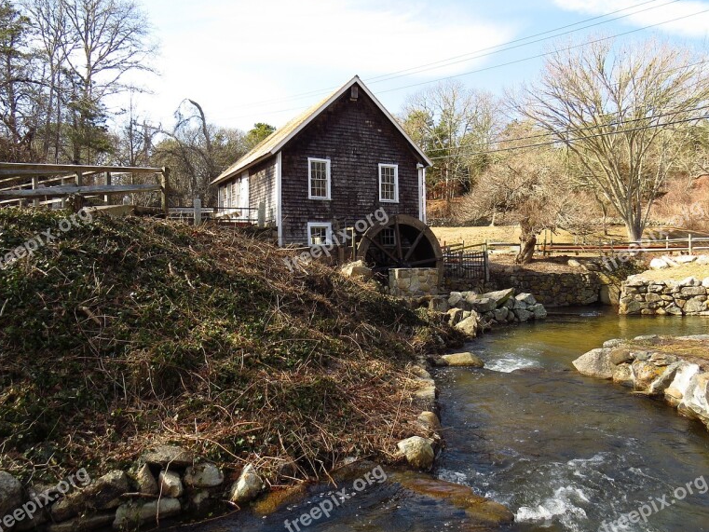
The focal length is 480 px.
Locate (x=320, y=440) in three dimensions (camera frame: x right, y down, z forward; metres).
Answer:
(-0.37, 1.88, 5.13)

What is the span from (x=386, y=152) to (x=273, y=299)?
36.3 ft

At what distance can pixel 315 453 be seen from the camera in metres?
4.95

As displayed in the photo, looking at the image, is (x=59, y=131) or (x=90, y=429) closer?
(x=90, y=429)

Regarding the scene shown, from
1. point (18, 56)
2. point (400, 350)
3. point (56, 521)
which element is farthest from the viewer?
point (18, 56)

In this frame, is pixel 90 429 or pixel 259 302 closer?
pixel 90 429

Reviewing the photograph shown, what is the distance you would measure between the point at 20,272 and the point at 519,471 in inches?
246

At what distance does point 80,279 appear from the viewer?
620cm

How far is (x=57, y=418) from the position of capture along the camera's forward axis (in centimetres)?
463

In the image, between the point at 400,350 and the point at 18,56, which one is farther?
the point at 18,56

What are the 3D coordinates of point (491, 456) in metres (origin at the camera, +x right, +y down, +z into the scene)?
(1.56, 2.18, 5.39)

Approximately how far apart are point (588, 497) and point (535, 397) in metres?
2.99

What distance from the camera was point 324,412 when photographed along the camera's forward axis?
560 centimetres

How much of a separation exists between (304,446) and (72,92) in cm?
2193

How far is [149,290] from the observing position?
6.61 meters

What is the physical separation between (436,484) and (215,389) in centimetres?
264

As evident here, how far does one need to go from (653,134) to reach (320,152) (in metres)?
18.4

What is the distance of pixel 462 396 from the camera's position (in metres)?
7.52

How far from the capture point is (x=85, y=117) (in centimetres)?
2132

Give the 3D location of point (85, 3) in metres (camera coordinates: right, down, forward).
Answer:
(-12.23, -11.93, 21.89)

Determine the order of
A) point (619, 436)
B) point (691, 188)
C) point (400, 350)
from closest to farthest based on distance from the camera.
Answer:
point (619, 436), point (400, 350), point (691, 188)

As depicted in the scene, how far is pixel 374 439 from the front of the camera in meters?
5.34

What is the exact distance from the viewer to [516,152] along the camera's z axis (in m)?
27.5
